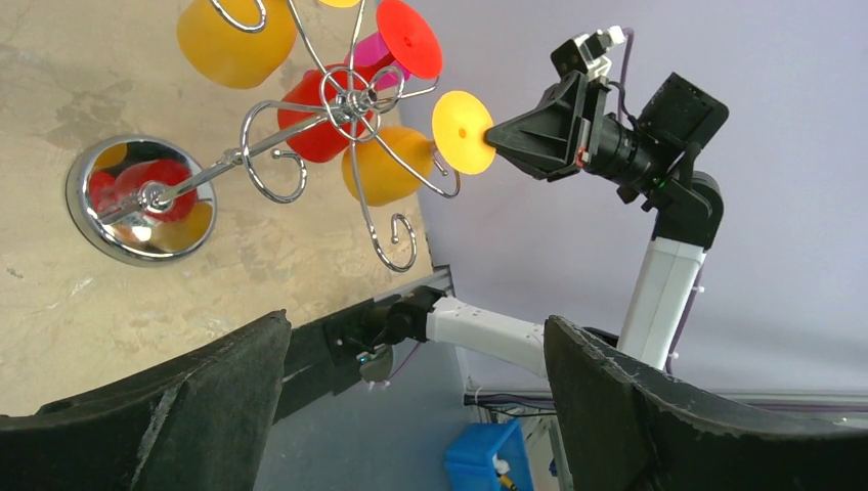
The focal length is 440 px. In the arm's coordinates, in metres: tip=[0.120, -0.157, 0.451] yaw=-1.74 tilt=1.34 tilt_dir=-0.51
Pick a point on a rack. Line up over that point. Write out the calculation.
Rack: at (119, 220)
Spot straight below the gripper: (12, 364)
Error right in the picture ≈ 0.043 m
Error up in the picture ≈ 0.146 m
Picture right, in the arm's axes = (cos(yaw), sin(yaw)) = (cos(-1.74), sin(-1.74)) = (-0.168, -0.986)
Picture up, in the arm's axes = (-sin(yaw), cos(yaw)) = (0.986, -0.168)
Move = error right × picture right + error up × picture up = 0.043 × (-0.168, -0.986) + 0.146 × (0.986, -0.168) = (0.137, -0.067) m
Goal = tip + move = (0.120, -0.157) + (0.137, -0.067) = (0.257, -0.224) m
Length of the move = √(0.137² + (-0.067)²) = 0.153 m
Already lined up (within 0.02 m)? 0.153 ≥ 0.02, so no
